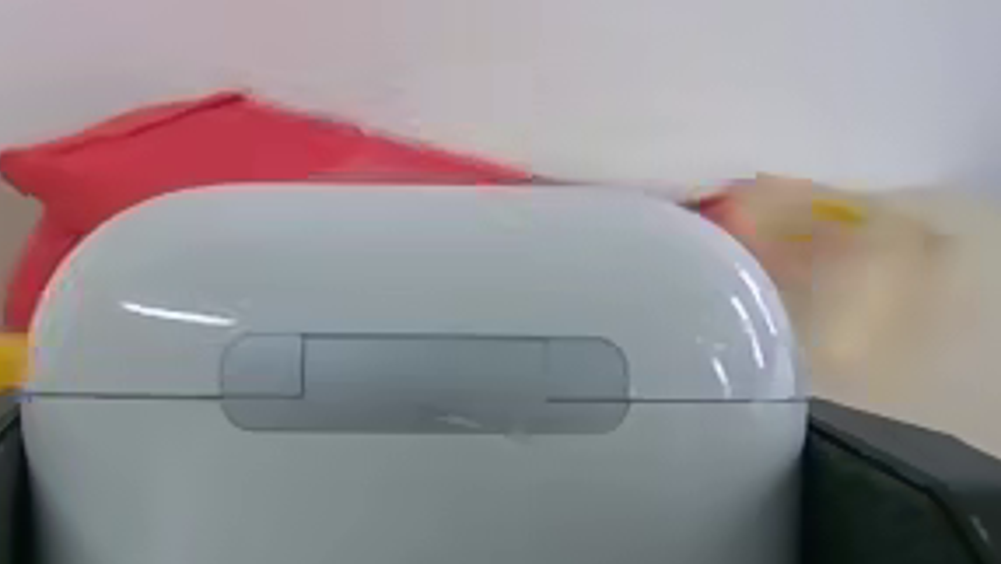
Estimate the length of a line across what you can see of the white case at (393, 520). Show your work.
Actual size ≈ 4.9 cm
Opposite edges: (36, 520), (796, 520)
Size in pixels = 796 - 36 = 760 px
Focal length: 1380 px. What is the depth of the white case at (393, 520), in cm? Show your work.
Distance from the camera = focal length · actual size / size in pixels = 1380 · 4.9 / 760 = 8.9 cm
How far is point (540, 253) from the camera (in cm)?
8.7
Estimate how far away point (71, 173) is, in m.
0.503
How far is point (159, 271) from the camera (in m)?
0.087
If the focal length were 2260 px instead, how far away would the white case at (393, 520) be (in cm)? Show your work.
Distance from the camera = focal length · actual size / size in pixels = 2260 · 4.9 / 760 = 14.6 cm
